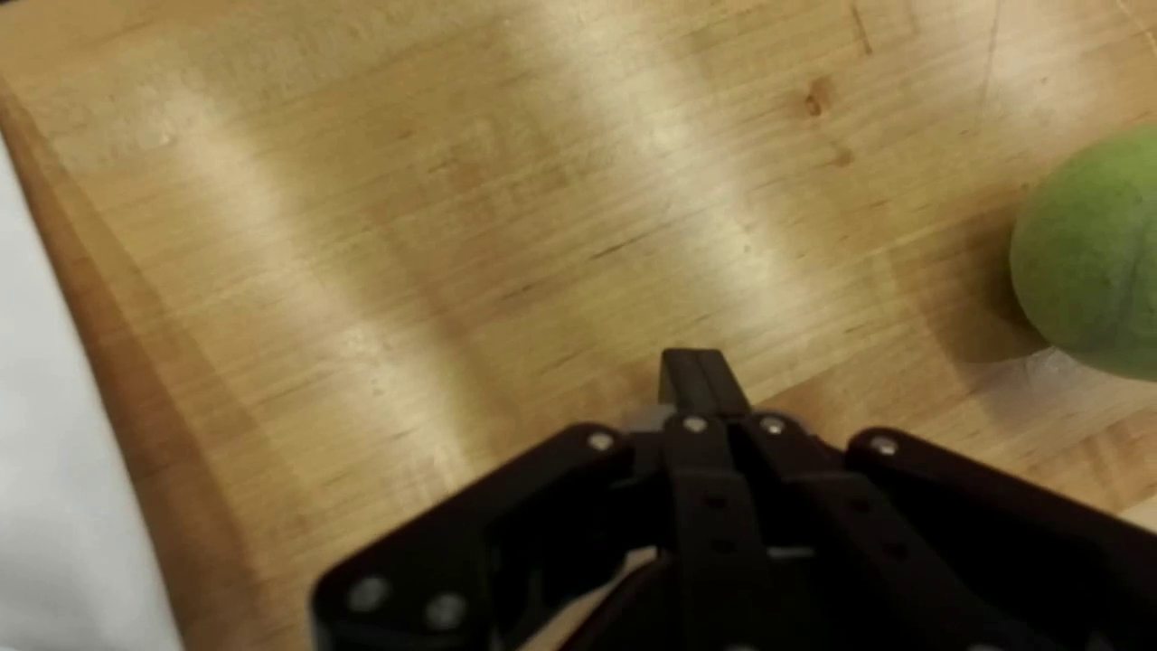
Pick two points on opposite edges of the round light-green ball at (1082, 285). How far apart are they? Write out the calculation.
Actual size ≈ 5.5 cm
Opposite edges: (1082, 149), (1082, 363)
Size in pixels = 363 - 149 = 214 px
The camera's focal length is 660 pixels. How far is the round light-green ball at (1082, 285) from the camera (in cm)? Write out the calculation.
Distance = focal length · actual size / size in pixels = 660 · 5.5 / 214 = 17.0 cm
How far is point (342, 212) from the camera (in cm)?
18.6
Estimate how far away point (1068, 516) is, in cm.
10.2
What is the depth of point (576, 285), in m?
0.193
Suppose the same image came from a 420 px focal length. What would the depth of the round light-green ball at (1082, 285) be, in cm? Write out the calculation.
Distance = focal length · actual size / size in pixels = 420 · 5.5 / 214 = 10.8 cm
